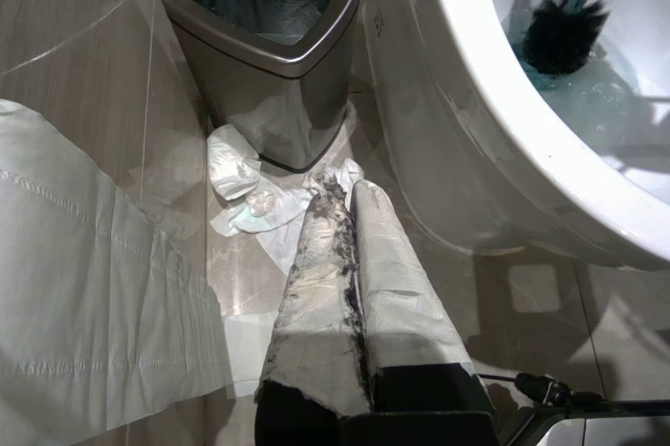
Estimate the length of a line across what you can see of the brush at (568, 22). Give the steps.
Real size ~ 8.1 cm
Edge pixels: (537, 8), (597, 36)
Apparent size = sqrt((597 - 537)**2 + (36 - 8)**2) = 66 px
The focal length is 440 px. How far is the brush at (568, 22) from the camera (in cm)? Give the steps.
Distance from the camera = focal length * real size / apparent size = 440 * 8.1 / 66 = 54.0 cm
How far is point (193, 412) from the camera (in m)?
0.61
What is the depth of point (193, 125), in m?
0.75
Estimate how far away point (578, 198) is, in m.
0.33
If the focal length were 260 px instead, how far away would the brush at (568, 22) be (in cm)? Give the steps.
Distance from the camera = focal length * real size / apparent size = 260 * 8.1 / 66 = 31.9 cm
